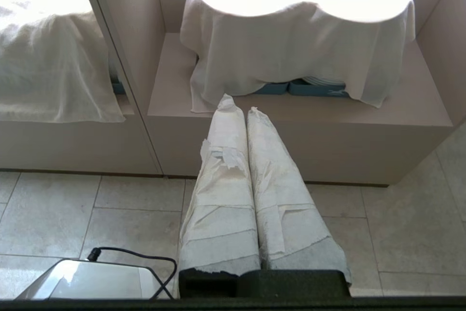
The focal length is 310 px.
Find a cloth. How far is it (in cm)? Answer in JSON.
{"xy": [272, 31], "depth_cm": 71.0}
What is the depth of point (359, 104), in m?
0.856
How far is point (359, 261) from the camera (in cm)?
102.4
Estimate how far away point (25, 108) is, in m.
0.861
